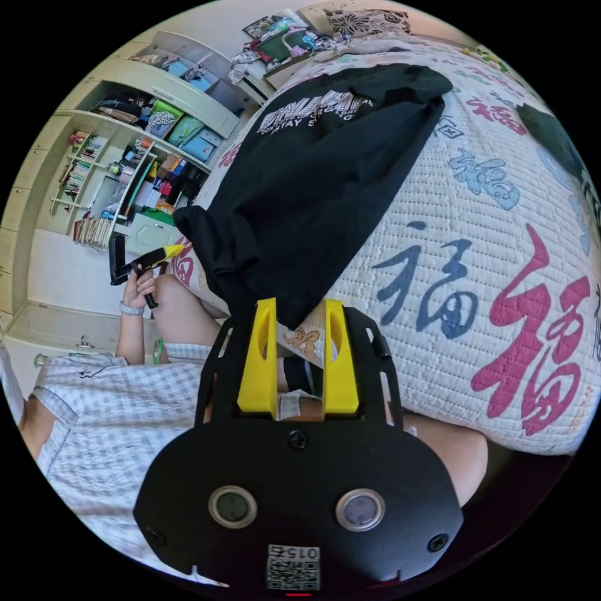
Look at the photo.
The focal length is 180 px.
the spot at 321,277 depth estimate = 0.20m
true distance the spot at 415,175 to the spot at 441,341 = 0.19m
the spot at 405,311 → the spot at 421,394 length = 0.08m
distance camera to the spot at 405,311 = 0.15m
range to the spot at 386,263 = 0.16m
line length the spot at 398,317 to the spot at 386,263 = 0.06m
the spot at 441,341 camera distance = 0.13m
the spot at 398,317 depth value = 0.15m
